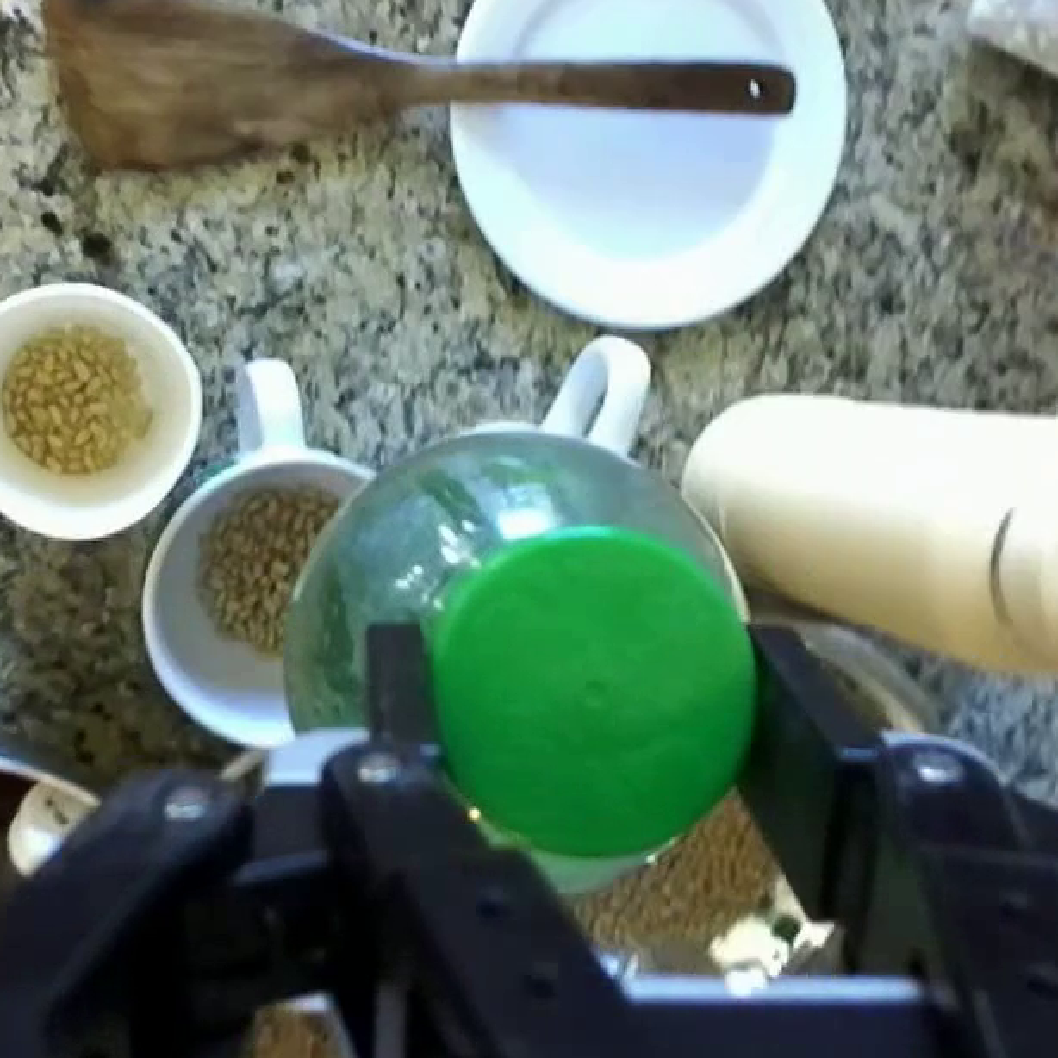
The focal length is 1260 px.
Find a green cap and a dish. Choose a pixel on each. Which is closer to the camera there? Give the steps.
Green cap: pixel (593, 676), depth ≈ 15.3 cm
Dish: pixel (648, 211), depth ≈ 58.0 cm
Compare the depths: 15.3 < 58.0
Answer: green cap
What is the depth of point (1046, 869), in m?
0.10
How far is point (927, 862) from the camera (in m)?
0.10
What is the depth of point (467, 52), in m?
0.55
